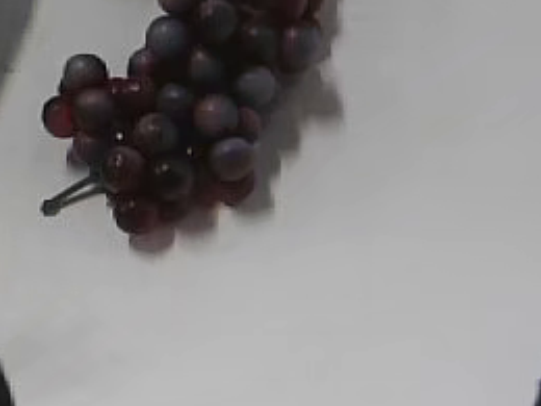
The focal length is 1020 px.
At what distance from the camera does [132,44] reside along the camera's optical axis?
505 mm

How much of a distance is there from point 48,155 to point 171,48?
83mm

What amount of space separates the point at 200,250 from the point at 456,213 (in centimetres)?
10.9

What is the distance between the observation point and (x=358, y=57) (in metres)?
0.493

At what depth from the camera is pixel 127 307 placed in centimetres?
40.8

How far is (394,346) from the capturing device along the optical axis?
0.389 meters

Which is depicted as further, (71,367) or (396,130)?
(396,130)

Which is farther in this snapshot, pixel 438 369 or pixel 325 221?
pixel 325 221

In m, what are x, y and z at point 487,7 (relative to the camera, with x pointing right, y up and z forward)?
(0.109, 0.098, 0.511)

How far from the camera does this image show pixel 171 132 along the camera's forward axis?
41.1 cm

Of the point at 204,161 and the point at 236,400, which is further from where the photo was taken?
the point at 204,161

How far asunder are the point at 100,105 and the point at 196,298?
0.087 meters

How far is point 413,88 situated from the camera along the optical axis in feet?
1.569

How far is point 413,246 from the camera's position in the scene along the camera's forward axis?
1.373 ft

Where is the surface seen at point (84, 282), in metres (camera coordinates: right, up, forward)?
(-0.076, -0.032, 0.416)

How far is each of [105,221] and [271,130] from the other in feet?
0.285

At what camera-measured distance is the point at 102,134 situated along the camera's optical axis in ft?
1.369

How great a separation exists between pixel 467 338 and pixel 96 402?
0.143 m

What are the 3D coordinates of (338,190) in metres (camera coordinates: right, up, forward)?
(0.029, 0.005, 0.440)

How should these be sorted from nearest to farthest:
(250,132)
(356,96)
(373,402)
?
(373,402)
(250,132)
(356,96)

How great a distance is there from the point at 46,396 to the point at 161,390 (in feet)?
0.142

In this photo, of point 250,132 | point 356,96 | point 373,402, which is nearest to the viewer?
point 373,402

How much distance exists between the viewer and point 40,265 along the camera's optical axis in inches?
16.62
